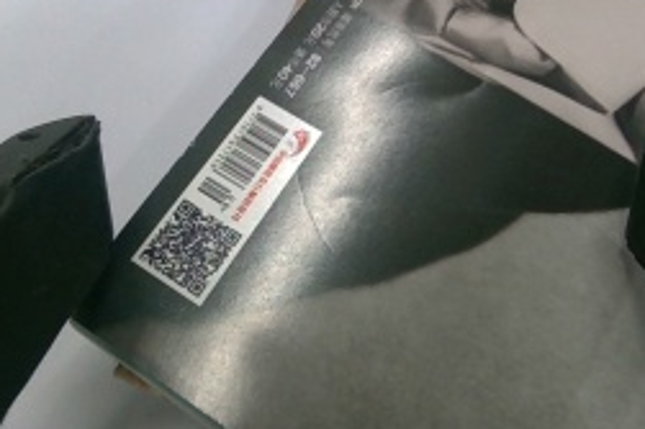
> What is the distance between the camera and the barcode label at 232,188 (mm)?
104 mm.
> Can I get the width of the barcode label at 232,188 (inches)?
0.6 in.
